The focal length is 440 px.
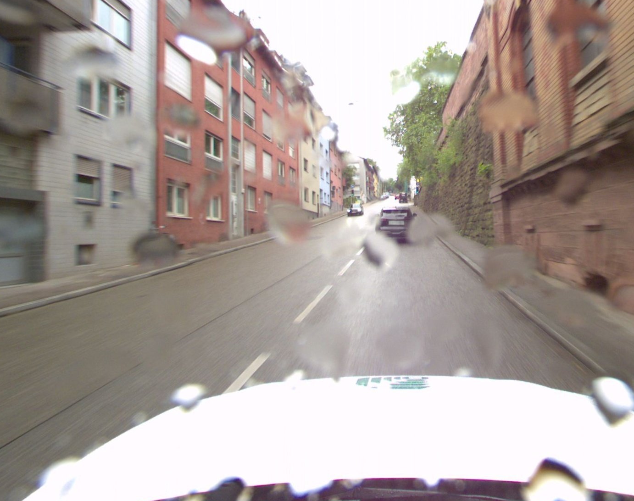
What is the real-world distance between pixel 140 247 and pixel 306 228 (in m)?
18.3

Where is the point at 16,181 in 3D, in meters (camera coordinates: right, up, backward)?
(-7.06, 1.71, -11.84)

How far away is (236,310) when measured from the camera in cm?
738

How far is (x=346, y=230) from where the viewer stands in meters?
29.8

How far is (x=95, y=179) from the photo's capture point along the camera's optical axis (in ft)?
57.5

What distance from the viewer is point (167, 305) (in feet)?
28.0

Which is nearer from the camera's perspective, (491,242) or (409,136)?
(491,242)

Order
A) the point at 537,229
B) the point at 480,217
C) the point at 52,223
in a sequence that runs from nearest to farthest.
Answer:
the point at 537,229 → the point at 52,223 → the point at 480,217

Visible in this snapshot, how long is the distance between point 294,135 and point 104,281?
94.2ft

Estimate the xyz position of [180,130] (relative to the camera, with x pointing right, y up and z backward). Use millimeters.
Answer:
(-5799, 5179, -20109)

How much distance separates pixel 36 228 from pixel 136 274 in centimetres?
256

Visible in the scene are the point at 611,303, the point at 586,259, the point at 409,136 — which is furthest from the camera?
the point at 409,136

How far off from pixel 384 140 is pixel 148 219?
5417cm

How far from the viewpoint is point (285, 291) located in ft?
29.7

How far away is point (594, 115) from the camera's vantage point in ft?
20.3

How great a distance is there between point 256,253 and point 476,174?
10382mm

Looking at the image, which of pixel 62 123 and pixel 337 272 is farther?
pixel 62 123

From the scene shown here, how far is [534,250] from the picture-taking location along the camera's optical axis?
9.27m

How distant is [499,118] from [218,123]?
15.5 metres

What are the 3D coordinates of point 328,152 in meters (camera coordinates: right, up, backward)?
(1.69, 12.29, -55.72)

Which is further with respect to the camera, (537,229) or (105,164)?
(105,164)

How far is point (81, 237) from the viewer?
13.8m

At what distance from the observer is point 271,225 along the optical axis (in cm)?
3175
